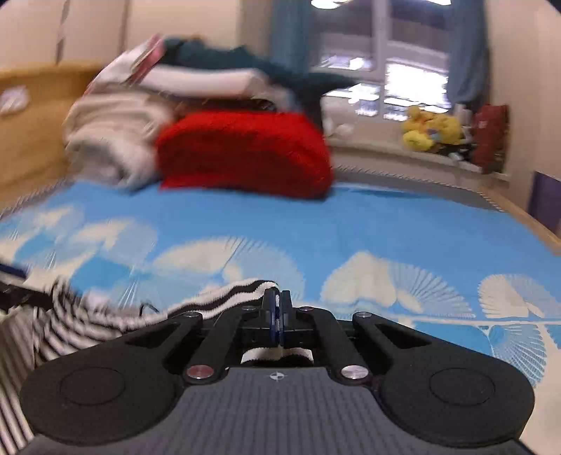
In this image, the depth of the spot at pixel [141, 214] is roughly 64.0 cm.
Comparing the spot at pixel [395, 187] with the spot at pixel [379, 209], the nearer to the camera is the spot at pixel [379, 209].
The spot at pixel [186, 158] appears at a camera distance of 76.4 cm.
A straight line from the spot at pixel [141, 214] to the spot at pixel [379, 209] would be 67.6 cm long.
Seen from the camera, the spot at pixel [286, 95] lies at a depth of 83.2 cm.
